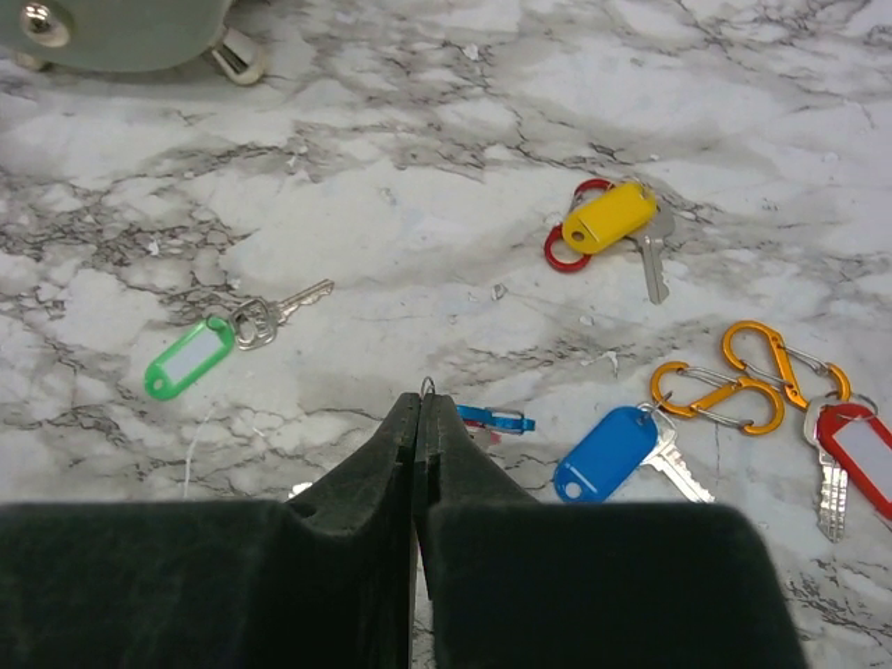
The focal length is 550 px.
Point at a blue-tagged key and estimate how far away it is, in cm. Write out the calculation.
Location: (595, 467)
Edges: (586, 436), (626, 476)
Size in the image = sqrt((626 - 586)^2 + (476 - 436)^2) = 57 px
Actual size: about 2.2 cm
Distance = focal length * actual size / size in the image = 550 * 2.2 / 57 = 21.2 cm
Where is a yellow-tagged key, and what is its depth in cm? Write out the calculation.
Location: (605, 219)
Edges: (597, 198), (621, 236)
Size in the image = sqrt((621 - 597)^2 + (236 - 198)^2) = 45 px
Actual size: about 2.1 cm
Distance = focal length * actual size / size in the image = 550 * 2.1 / 45 = 25.7 cm
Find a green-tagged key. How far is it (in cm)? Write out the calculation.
Location: (209, 342)
Edges: (147, 392), (230, 324)
Size in the image = sqrt((230 - 147)^2 + (392 - 324)^2) = 107 px
Actual size: about 5.0 cm
Distance = focal length * actual size / size in the image = 550 * 5.0 / 107 = 25.7 cm
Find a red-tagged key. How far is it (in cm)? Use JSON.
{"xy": [853, 432], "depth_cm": 20.5}
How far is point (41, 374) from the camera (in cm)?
27.0
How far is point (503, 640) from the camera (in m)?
0.029
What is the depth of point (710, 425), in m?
0.219
